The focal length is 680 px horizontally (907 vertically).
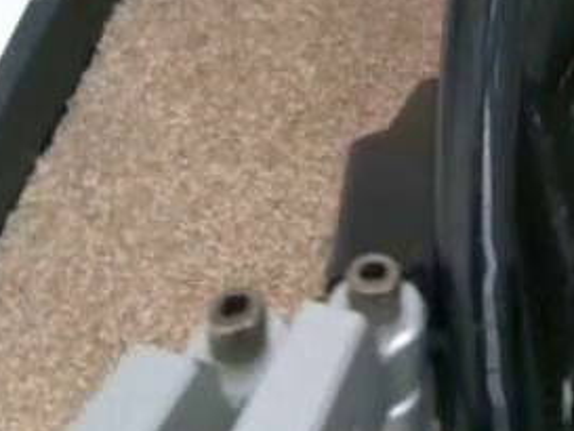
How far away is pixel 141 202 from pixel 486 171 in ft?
0.941

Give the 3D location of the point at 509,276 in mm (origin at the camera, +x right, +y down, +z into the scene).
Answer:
(31, 7, 92)

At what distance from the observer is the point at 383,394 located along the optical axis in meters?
0.090

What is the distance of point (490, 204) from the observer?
0.091 metres

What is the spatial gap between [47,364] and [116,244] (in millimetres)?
57

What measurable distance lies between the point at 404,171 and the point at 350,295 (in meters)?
0.024

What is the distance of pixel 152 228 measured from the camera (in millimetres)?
360

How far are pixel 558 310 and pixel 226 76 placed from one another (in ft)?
0.898

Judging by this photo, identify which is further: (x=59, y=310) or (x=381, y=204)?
(x=59, y=310)

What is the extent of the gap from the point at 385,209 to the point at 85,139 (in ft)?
0.937

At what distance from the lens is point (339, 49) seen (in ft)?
1.102

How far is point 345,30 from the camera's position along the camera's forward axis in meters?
0.335

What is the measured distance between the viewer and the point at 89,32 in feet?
1.151

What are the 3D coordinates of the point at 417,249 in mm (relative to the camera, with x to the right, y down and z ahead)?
(19, 4, 98)

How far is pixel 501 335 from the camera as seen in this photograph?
3.61 inches

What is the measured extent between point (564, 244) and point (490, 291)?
0.012 m

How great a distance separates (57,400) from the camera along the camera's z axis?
0.374 metres

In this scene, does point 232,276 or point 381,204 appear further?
point 232,276

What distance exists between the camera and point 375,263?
0.097 metres

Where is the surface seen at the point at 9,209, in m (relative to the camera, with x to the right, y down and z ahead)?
(-0.135, -0.004, 0.373)
